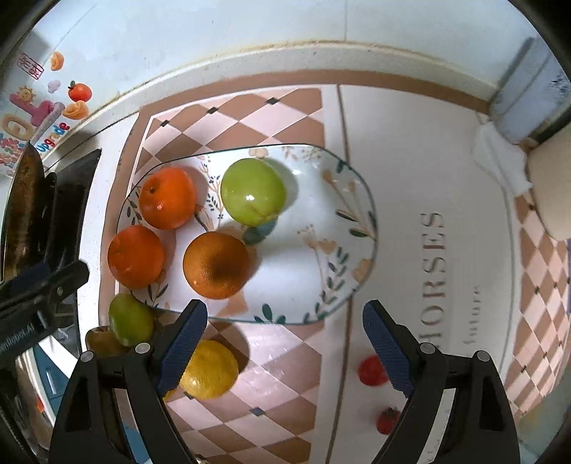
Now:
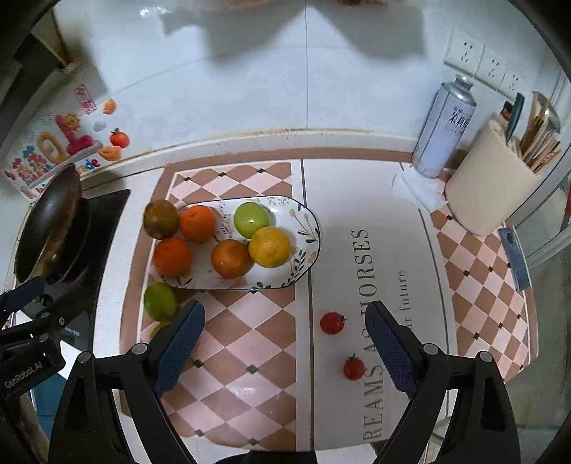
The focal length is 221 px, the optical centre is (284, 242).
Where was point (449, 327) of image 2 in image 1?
[505, 360]
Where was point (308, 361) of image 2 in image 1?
[333, 409]
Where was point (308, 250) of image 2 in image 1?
[354, 252]
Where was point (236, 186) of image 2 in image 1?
[233, 127]
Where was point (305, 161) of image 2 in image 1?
[344, 87]
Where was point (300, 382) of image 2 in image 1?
[319, 429]
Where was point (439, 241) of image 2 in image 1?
[520, 242]
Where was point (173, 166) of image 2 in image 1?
[149, 108]
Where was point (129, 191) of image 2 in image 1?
[99, 151]
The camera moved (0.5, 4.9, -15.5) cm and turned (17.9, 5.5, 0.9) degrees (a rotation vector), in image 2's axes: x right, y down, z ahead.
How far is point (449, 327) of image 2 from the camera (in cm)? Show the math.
In image 1: (505, 360)
Lens distortion: too large to triangulate
Depth ≈ 26.6 cm
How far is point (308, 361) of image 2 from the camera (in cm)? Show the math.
In image 1: (333, 409)
Lens distortion: too large to triangulate
Depth ≈ 27.0 cm
